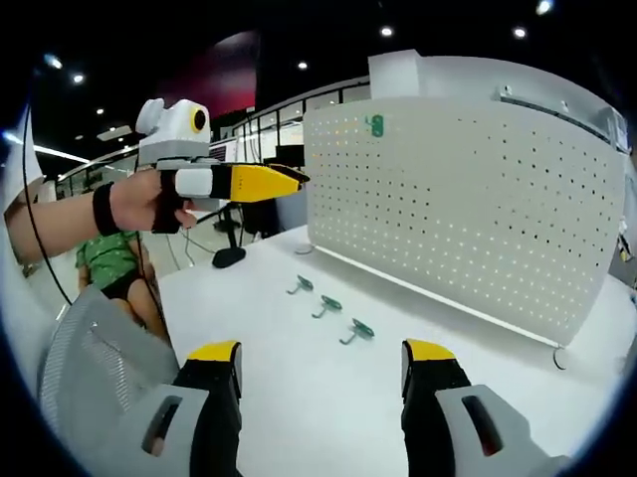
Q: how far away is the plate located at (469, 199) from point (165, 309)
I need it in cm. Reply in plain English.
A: Point (165, 309) and the plate located at (469, 199) are 60.6 centimetres apart.
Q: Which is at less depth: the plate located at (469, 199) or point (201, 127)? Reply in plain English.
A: Between the plate located at (469, 199) and point (201, 127), the one more in the foreground is point (201, 127).
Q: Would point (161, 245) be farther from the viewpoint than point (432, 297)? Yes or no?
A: Yes
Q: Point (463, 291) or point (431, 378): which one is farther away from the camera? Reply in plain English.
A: In this photo, of point (463, 291) and point (431, 378), the more distant one is point (463, 291).
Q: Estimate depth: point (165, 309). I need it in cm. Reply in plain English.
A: The camera is separated from point (165, 309) by 34.1 centimetres.
